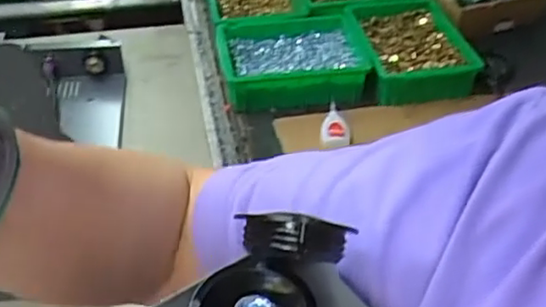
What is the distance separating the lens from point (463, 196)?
10.21 inches

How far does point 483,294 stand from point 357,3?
0.975 meters

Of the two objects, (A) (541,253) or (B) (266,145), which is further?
(B) (266,145)

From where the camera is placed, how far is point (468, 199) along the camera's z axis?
0.257 m

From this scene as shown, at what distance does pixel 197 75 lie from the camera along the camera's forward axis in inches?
44.73

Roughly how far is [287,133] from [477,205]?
0.784 metres

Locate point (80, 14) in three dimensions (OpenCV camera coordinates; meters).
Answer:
(-0.404, -0.290, 1.343)

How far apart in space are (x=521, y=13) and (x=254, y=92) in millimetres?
538

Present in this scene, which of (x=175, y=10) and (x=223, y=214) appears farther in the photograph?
(x=175, y=10)

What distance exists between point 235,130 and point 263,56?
16.6 cm

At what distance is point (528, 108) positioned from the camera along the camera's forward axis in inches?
10.49

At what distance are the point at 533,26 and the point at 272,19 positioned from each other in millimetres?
485

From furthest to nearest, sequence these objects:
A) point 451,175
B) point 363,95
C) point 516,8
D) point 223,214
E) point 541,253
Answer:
point 516,8, point 363,95, point 223,214, point 451,175, point 541,253

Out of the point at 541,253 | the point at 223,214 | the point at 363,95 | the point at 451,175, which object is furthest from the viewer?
the point at 363,95

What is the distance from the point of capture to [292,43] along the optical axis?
1126 mm

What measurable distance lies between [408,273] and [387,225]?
22 millimetres

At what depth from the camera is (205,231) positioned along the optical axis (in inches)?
12.47

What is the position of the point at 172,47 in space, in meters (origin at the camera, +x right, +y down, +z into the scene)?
(-0.185, -0.196, 1.182)

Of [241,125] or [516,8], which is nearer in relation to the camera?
[241,125]

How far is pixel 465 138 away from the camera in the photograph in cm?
27.5

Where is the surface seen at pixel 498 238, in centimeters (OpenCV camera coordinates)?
(8.6, 3.2, 24.6)

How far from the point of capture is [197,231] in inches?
12.52

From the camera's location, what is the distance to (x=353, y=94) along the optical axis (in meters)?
1.078
